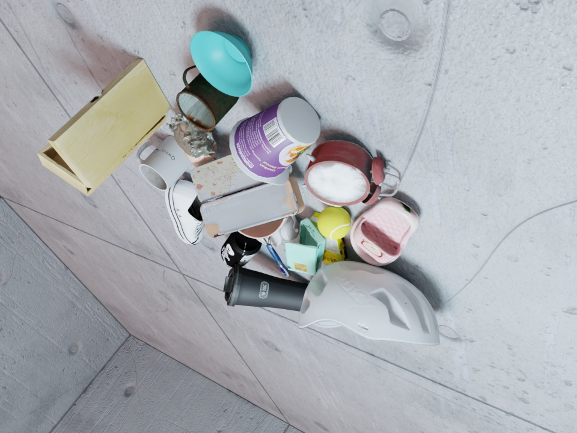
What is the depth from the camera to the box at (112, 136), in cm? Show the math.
Edges: (57, 175), (156, 80)
True span parallel to the image plane ~ 27.6 cm
Apparent span = sqrt((156 - 57)**2 + (175 - 80)**2) = 137 px
Focal length ~ 550 px
Distance = focal length * true span / apparent span = 550 * 27.6 / 137 = 110.8 cm
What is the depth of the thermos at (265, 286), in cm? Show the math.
Edges: (224, 283), (302, 303)
True span parallel to the image plane ~ 20.3 cm
Apparent span = sqrt((302 - 224)**2 + (303 - 283)**2) = 81 px
Distance = focal length * true span / apparent span = 550 * 20.3 / 81 = 137.8 cm
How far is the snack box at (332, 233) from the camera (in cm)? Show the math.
Edges: (329, 206), (329, 264)
True span parallel to the image plane ~ 12.2 cm
Apparent span = 264 - 206 = 58 px
Distance = focal length * true span / apparent span = 550 * 12.2 / 58 = 115.7 cm
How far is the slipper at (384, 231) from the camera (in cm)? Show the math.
Edges: (403, 201), (363, 260)
True span parallel to the image plane ~ 13.0 cm
Apparent span = sqrt((403 - 363)**2 + (260 - 201)**2) = 71 px
Distance = focal length * true span / apparent span = 550 * 13.0 / 71 = 100.7 cm
